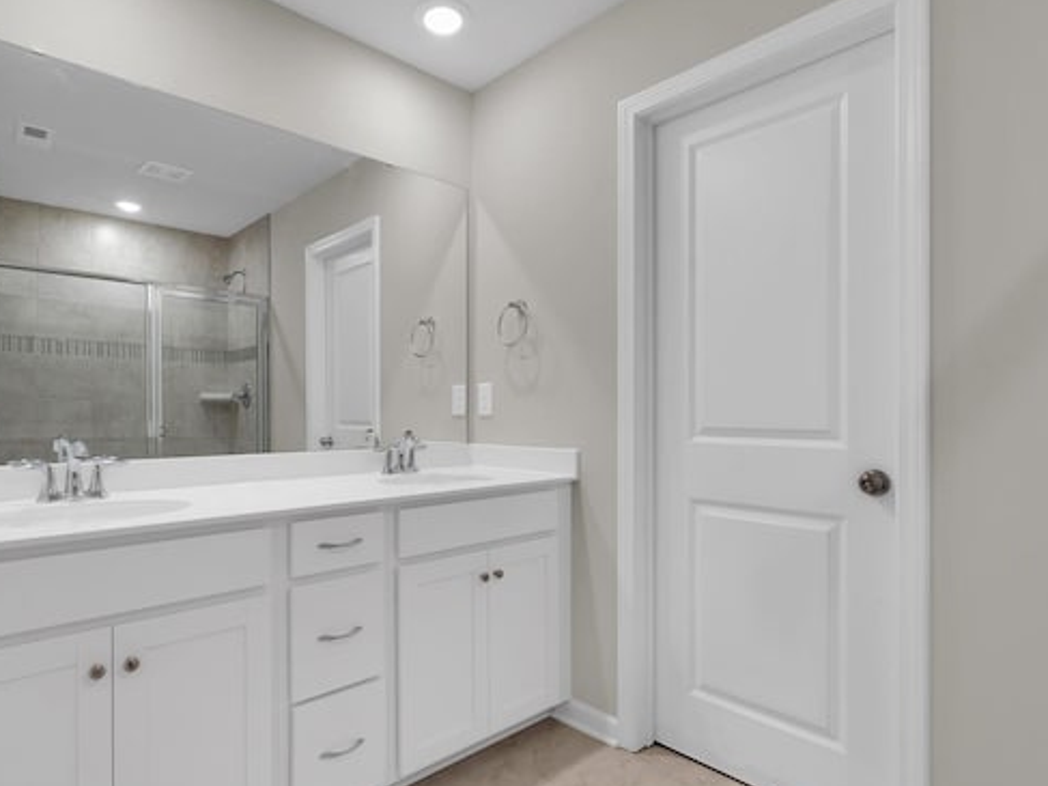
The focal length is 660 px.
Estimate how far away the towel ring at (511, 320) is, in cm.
245.9
